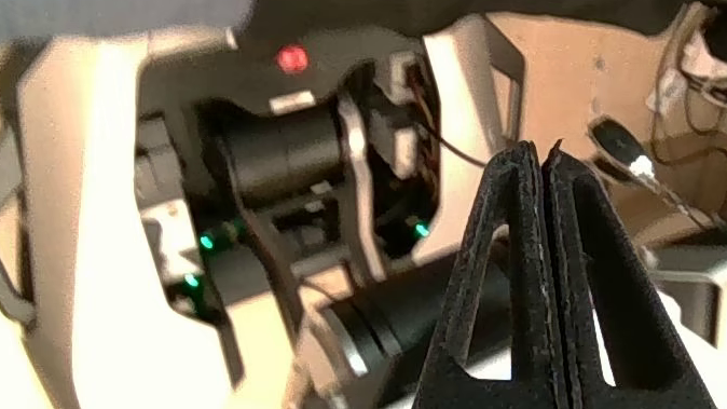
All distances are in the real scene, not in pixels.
distance between the spot at pixel (x=479, y=44) and the spot at pixel (x=221, y=3): 427 millimeters
farther of the spot at pixel (x=479, y=44) and the spot at pixel (x=221, y=3): the spot at pixel (x=479, y=44)
the spot at pixel (x=650, y=9)-the spot at pixel (x=433, y=173) closer to camera: the spot at pixel (x=650, y=9)
the spot at pixel (x=463, y=159) observed depth: 681 millimeters
Euclidean the spot at pixel (x=463, y=159)–the spot at pixel (x=440, y=140): 35 millimeters
